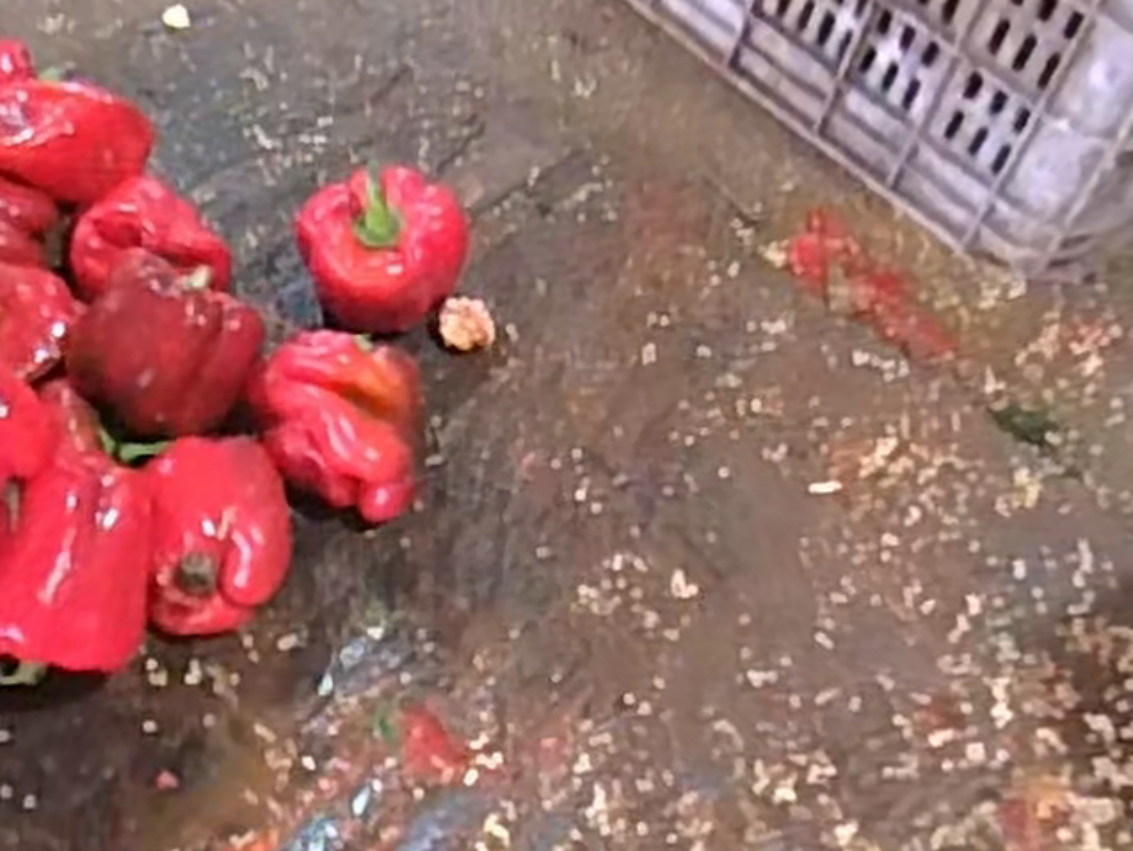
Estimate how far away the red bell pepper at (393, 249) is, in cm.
79.6
